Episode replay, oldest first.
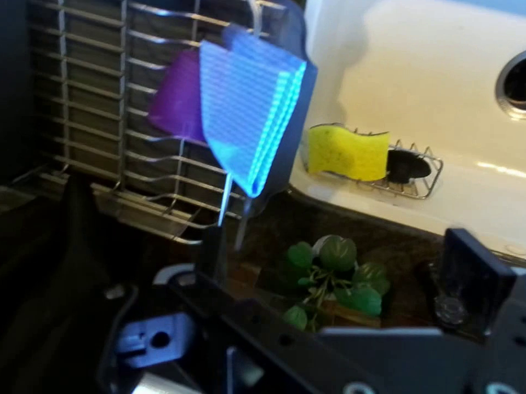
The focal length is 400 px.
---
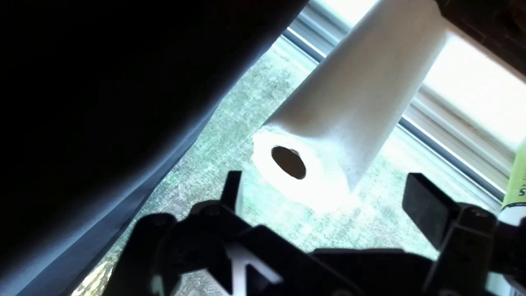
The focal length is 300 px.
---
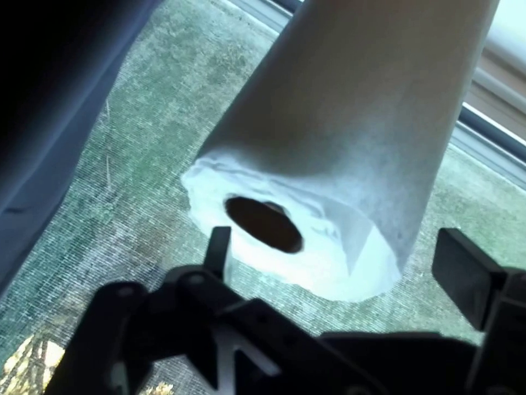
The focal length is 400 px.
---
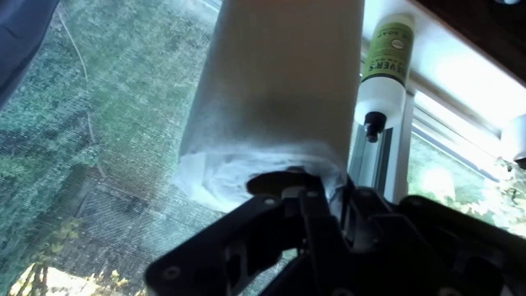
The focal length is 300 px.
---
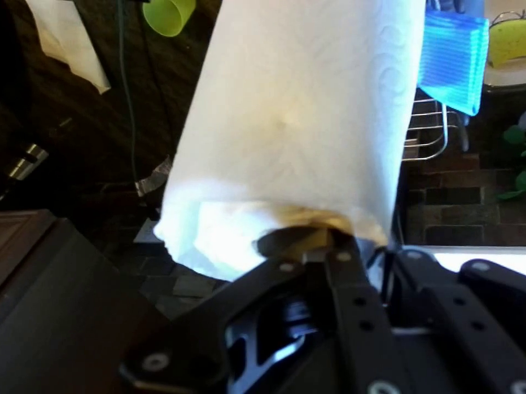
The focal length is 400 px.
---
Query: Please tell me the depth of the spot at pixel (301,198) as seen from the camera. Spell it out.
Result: five inches
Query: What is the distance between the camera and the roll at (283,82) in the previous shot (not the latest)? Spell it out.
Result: six inches
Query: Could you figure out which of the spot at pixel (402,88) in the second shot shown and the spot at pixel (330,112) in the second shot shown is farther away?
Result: the spot at pixel (402,88) in the second shot shown
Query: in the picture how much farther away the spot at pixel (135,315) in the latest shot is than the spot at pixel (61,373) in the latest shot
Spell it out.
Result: four inches
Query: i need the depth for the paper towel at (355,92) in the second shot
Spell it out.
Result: eleven inches
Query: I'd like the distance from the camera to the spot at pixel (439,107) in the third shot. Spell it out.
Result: seven inches
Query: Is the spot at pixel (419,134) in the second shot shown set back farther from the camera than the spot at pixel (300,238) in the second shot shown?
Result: yes
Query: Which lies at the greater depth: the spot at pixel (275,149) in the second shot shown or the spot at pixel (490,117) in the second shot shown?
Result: the spot at pixel (490,117) in the second shot shown
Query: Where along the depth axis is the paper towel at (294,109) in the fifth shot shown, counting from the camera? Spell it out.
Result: six inches
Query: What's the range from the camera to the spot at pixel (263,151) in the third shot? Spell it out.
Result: six inches
